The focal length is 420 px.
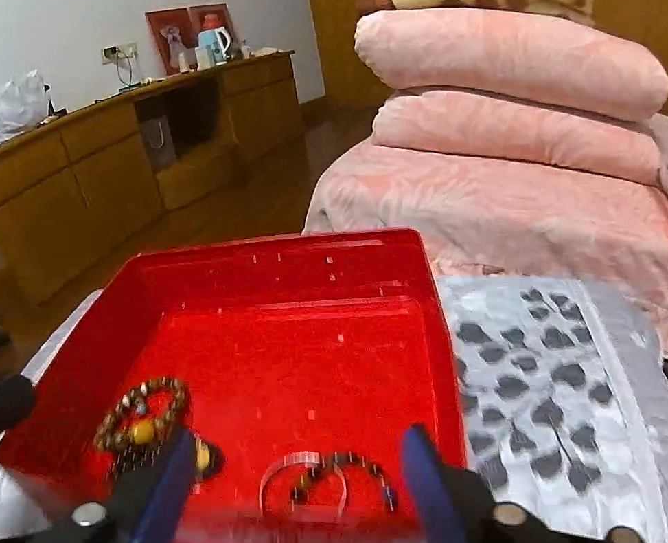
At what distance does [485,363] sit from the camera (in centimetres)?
27.9

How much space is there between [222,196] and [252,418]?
189.3 cm

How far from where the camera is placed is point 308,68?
3.562 meters

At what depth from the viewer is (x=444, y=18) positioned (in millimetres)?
709

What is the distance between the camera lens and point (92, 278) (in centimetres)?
147.0

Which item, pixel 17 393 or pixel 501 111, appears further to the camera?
pixel 501 111

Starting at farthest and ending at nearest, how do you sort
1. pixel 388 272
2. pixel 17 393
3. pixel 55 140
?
pixel 55 140
pixel 388 272
pixel 17 393

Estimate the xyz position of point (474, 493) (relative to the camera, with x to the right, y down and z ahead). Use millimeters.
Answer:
(32, 47, 80)

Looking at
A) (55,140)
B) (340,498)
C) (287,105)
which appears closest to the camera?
(340,498)

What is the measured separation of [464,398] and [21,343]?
155.2 cm

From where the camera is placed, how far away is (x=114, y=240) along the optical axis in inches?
62.66

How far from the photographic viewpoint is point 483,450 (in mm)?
221

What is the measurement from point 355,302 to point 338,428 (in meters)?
0.126

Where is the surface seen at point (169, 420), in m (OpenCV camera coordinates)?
(-0.108, 0.097, 0.250)

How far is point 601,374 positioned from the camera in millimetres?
253

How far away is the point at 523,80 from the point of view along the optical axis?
68.4 cm

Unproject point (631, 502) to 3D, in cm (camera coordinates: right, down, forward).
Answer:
(17.4, 12.1, 16.9)

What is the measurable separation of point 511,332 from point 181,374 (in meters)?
0.258

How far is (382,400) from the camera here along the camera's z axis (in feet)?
0.874

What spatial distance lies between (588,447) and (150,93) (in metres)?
1.933

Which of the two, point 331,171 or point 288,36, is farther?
point 288,36

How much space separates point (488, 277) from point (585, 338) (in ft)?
0.355

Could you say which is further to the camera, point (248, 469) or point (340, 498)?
point (248, 469)
